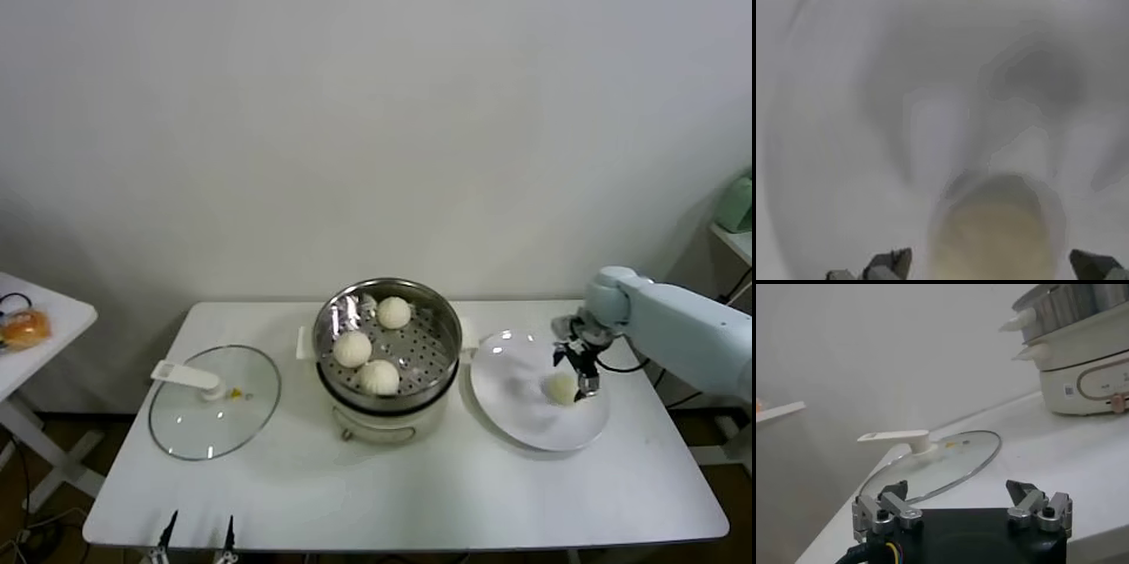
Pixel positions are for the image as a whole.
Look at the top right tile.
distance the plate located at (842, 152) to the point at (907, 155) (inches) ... 1.6
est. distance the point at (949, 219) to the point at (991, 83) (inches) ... 3.5
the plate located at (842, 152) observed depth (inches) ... 10.4
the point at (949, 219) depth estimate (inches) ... 10.6
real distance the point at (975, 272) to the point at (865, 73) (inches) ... 5.7
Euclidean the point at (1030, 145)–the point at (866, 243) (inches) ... 4.8
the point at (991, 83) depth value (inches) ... 10.2
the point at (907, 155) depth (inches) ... 10.4
